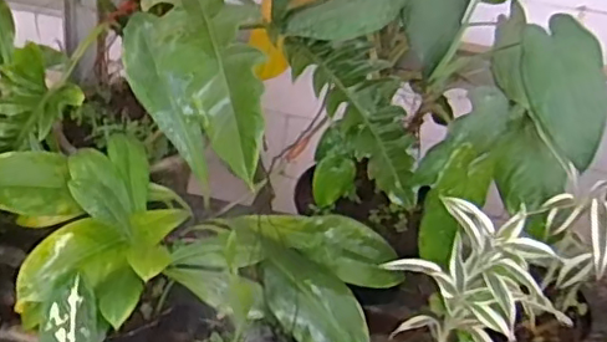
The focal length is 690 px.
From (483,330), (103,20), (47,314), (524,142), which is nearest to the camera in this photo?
(47,314)

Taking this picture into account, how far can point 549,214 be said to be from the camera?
92.7 cm

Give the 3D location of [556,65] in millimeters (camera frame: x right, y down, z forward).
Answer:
(308, -130, 866)

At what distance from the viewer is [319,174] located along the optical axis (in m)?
1.147

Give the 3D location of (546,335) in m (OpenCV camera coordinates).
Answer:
(0.372, 0.251, 1.115)

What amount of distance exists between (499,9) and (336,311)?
1.743 feet

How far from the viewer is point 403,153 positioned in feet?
3.390

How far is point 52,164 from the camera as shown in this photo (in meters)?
0.988

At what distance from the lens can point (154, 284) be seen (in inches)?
39.61

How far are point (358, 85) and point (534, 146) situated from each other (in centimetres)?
26.2

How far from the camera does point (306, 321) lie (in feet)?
3.088

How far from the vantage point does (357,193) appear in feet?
3.955

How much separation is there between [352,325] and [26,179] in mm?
499

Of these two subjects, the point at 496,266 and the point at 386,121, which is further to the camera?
the point at 386,121

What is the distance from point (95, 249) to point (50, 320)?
0.493ft

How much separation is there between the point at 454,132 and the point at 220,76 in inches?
11.67

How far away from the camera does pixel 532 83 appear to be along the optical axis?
88.5 cm

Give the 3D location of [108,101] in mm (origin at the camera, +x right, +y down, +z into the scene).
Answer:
(-356, -128, 1240)

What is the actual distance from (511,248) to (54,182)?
24.48 inches

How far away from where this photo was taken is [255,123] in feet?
2.331

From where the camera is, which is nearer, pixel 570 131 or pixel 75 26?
pixel 570 131

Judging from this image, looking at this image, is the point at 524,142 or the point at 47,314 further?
the point at 524,142

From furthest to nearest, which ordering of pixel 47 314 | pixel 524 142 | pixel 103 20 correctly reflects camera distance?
pixel 103 20 → pixel 524 142 → pixel 47 314
